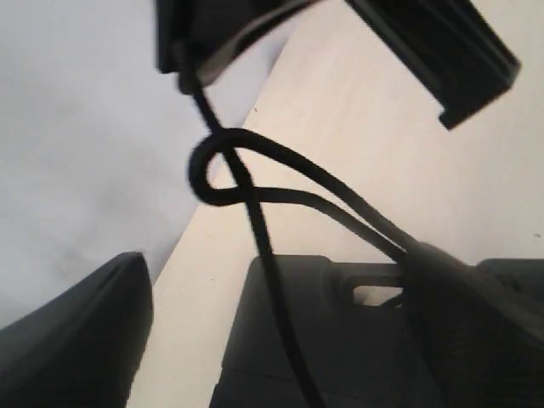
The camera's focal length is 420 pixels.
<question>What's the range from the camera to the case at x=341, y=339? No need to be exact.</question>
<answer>31 centimetres</answer>
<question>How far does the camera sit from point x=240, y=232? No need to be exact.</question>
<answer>53 centimetres</answer>
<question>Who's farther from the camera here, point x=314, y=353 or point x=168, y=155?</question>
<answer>point x=168, y=155</answer>
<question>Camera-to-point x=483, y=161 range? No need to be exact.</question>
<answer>40 centimetres</answer>
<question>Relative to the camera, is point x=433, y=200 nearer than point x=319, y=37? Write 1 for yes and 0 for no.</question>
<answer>1</answer>
